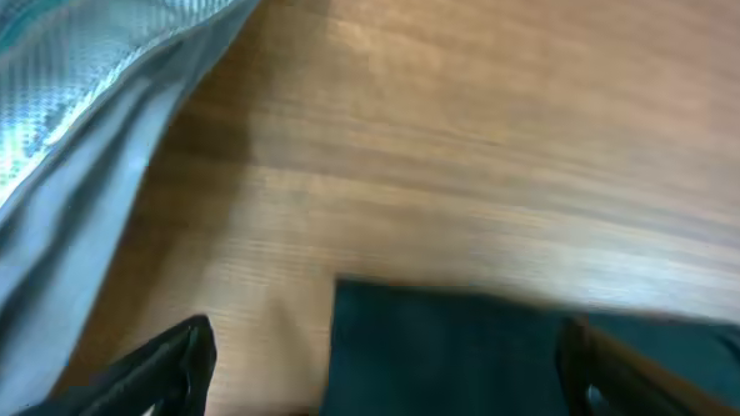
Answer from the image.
Would a gripper nudging the pale grey garment at <54, 241> straight to the image's closest side edge push it left or right?
left
Moving sideways at a steady speed, the pale grey garment at <54, 241> would exit the picture quickest by heading which way, right or left?
left
